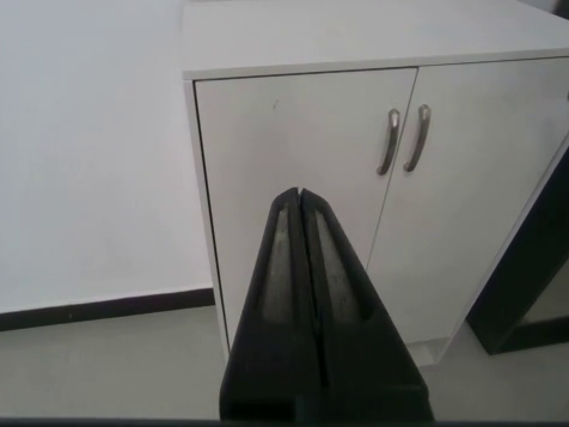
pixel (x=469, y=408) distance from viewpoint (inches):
33.9
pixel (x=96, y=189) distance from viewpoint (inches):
28.4
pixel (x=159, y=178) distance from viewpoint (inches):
28.8
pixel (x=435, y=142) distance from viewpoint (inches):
18.6
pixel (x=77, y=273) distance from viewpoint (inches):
33.4
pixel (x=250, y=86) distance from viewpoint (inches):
14.7
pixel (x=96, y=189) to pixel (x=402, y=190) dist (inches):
21.5
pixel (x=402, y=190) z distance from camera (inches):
20.3
